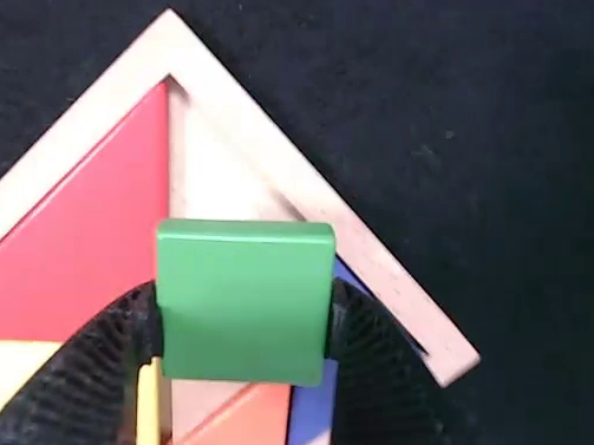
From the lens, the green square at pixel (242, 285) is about 12.0 centimetres away.
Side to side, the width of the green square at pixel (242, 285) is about 3.9 centimetres.
